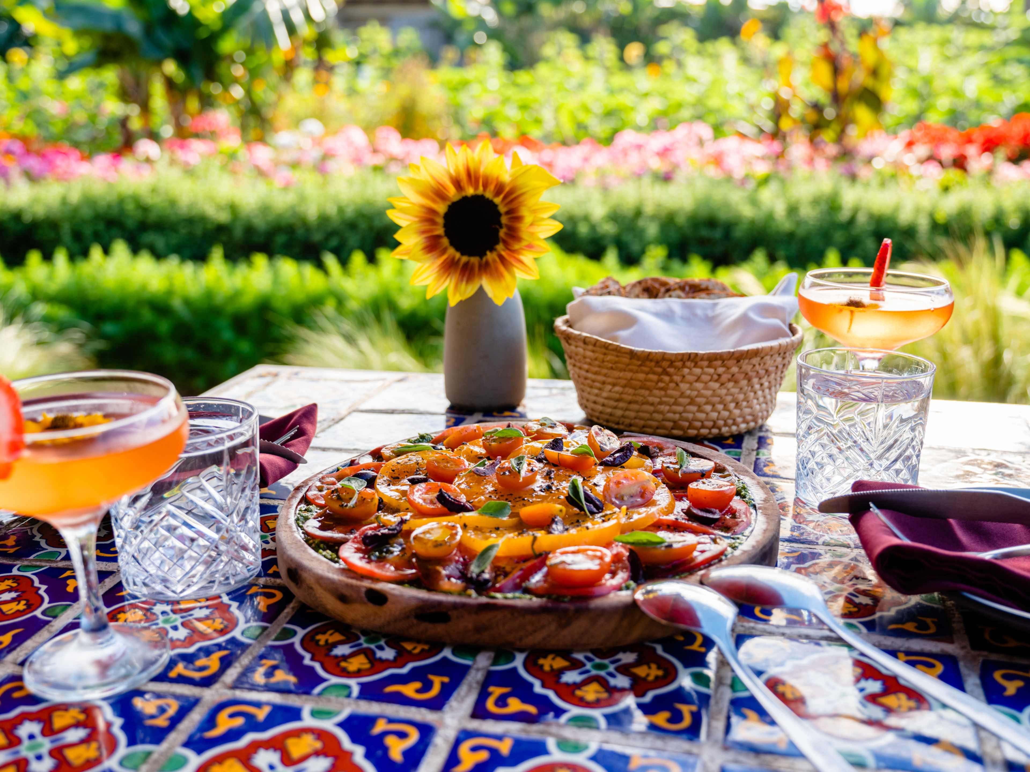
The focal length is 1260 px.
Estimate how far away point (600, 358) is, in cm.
101.0
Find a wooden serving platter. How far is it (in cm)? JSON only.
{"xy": [499, 611], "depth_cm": 66.5}
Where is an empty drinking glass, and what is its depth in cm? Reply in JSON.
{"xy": [196, 511], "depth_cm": 73.7}
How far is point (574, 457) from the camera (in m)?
0.80
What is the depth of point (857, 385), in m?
0.81
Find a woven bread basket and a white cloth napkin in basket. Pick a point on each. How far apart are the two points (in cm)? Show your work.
Woven bread basket: pixel (676, 384), depth: about 98.1 cm
White cloth napkin in basket: pixel (688, 319), depth: about 106.0 cm
Gap in the image plane: about 5.8 cm
Depth gap = 106.0 - 98.1 = 7.9 cm
Distance = sqrt(gap in the image plane^2 + depth gap^2) = sqrt(5.8^2 + 7.9^2) = 9.8 cm
